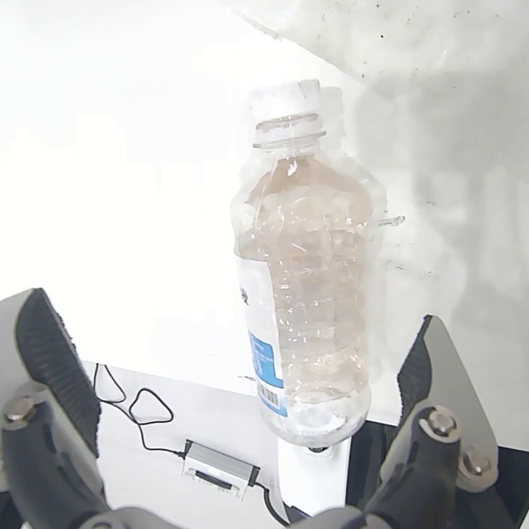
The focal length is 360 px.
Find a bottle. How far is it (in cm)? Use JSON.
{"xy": [301, 218], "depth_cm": 15.3}
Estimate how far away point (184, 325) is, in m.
0.270
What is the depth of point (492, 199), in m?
0.174
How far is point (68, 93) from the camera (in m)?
0.210
